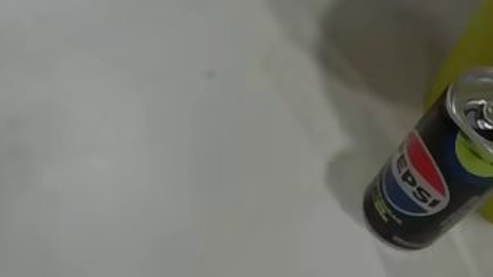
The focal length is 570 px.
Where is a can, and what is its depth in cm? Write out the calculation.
Position in the image: (483, 129)
Edges: (421, 118), (485, 199)
Apparent size = √((485 − 421)² + (199 − 118)²) = 103 px
Actual size ≈ 4.9 cm
Depth = focal length × actual size / apparent size = 570 × 4.9 / 103 = 27.1 cm
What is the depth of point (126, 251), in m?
0.300
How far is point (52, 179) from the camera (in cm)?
31.0
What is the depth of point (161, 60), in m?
0.366
